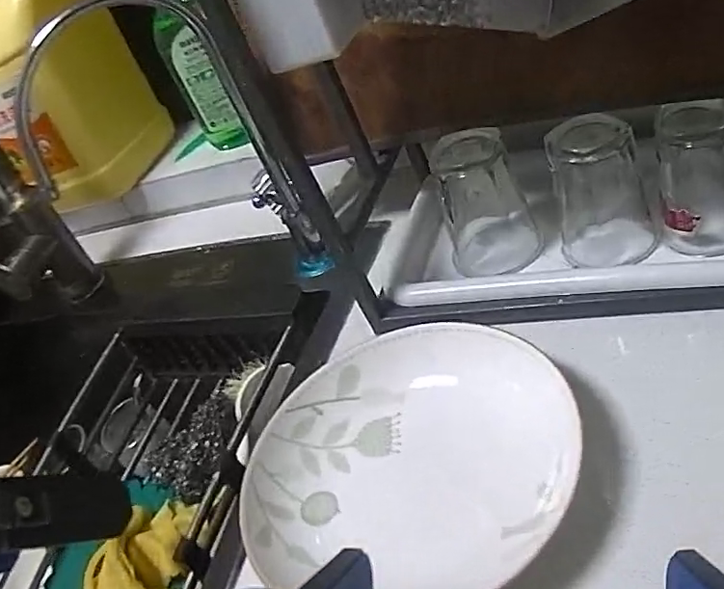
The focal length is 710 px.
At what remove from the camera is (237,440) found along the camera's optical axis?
1.581 feet

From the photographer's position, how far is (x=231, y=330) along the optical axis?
58.0 centimetres

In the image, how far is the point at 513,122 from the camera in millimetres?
440

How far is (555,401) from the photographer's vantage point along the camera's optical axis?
34.0cm

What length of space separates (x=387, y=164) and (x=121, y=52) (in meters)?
0.40

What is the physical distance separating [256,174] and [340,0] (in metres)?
0.35

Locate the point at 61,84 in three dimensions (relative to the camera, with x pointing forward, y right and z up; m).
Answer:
(0.653, -0.308, 0.213)

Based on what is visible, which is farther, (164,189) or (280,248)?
(164,189)

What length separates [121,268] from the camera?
722mm

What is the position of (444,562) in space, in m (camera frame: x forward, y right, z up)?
(0.332, 0.038, -0.131)

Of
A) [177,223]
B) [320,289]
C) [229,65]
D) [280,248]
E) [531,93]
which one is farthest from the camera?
[177,223]

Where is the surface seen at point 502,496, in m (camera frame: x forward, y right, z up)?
(0.346, 0.070, -0.102)

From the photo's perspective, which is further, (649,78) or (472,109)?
(472,109)

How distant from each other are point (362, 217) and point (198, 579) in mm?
258

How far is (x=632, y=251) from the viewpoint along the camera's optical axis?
1.390 ft

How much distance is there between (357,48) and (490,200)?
13.5 cm

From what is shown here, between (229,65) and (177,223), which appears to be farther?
(177,223)

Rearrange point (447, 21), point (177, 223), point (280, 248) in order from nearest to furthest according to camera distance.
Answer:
point (447, 21)
point (280, 248)
point (177, 223)

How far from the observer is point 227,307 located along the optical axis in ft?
1.92

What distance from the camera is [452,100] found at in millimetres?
450

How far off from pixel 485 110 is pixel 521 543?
10.58 inches

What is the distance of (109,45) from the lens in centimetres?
70.1

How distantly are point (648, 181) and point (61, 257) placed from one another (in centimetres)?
54.2
